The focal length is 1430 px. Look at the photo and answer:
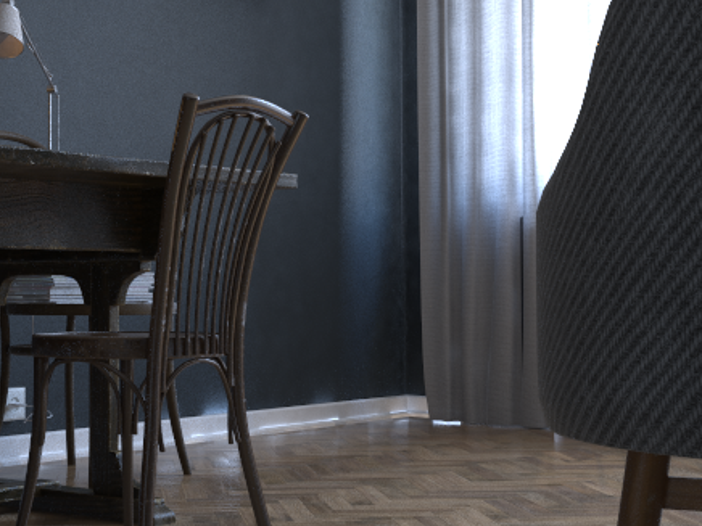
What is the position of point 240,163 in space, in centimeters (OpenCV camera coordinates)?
(-37, -34, 478)

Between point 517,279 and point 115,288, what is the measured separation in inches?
93.4

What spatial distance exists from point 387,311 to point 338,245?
15.5 inches

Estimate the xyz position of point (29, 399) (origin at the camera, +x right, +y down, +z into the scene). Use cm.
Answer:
(-91, 39, 400)

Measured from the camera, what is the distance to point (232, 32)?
4.75m

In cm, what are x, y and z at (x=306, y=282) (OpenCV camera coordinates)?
(-16, 7, 506)

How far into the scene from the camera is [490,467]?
12.9ft

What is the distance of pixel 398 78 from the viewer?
5.56 meters

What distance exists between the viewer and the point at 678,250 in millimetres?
1086

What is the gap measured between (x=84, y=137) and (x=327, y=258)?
126 cm

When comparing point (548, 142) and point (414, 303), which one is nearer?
point (548, 142)

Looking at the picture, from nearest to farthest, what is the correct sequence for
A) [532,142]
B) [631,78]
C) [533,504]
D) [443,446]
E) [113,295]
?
[631,78] < [113,295] < [533,504] < [443,446] < [532,142]

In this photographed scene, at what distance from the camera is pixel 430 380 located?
526cm

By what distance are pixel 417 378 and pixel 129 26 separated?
190 cm

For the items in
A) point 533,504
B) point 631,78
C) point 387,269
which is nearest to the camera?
point 631,78

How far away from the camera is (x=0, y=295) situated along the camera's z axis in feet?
10.6

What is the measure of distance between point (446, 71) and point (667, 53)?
4229mm

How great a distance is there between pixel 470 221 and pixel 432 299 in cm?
33

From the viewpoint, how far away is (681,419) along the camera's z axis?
1091mm

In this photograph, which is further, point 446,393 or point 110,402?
point 446,393

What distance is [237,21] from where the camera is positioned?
15.7 ft

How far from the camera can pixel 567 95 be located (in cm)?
497

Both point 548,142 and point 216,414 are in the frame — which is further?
point 548,142
